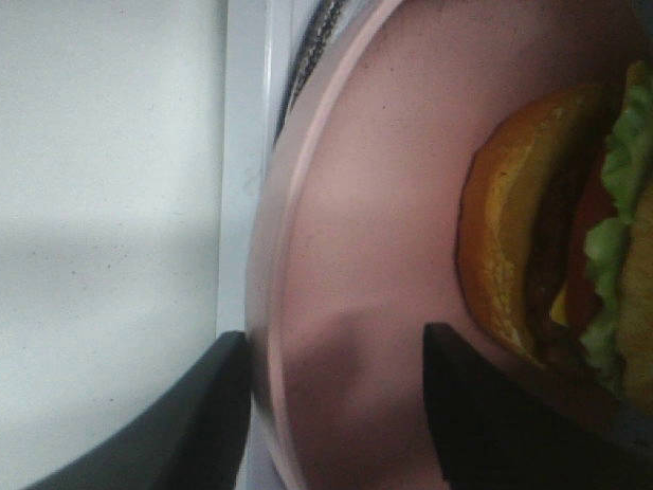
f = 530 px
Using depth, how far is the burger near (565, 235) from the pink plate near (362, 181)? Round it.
~7 cm
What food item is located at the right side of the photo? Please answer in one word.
Burger
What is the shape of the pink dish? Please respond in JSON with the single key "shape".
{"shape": "round"}
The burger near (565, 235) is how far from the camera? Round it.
About 16 cm from the camera.
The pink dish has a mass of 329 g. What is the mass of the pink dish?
The mass of the pink dish is 329 g.
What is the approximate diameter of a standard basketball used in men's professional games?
A standard men's basketball is approximately 24 centimetres in diameter.
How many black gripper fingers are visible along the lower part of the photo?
Two gripper fingers
